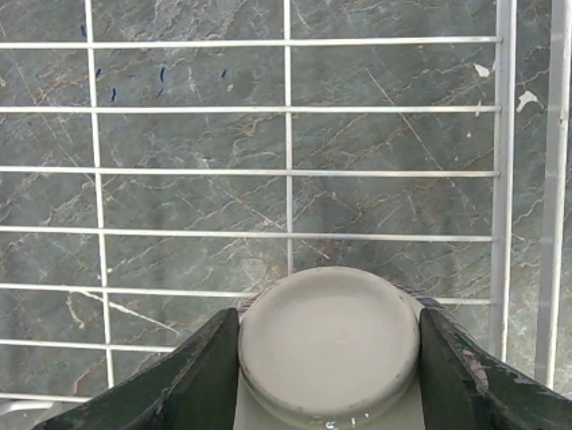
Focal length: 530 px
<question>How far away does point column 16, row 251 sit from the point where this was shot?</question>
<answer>0.294 m.</answer>
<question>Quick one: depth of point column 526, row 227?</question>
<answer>0.245 m.</answer>
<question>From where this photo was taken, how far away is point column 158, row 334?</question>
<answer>0.282 m.</answer>
